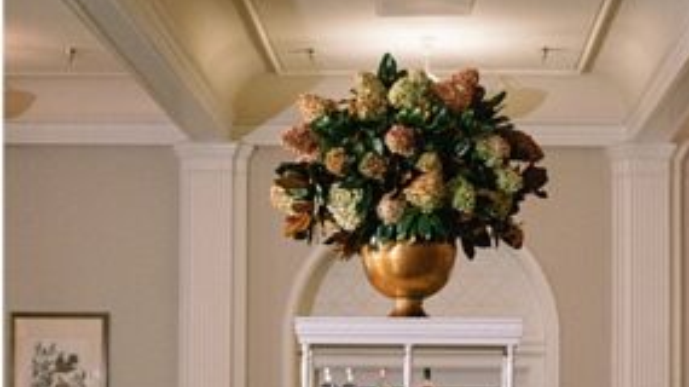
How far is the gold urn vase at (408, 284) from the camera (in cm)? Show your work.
Edge pixels: (360, 258), (456, 258)
Physical size ≈ 35.8 cm
Size in the image = 456 - 360 = 96 px
Focal length ≈ 1630 px
Distance from the camera = focal length · physical size / size in the image = 1630 · 35.8 / 96 = 607.9 cm
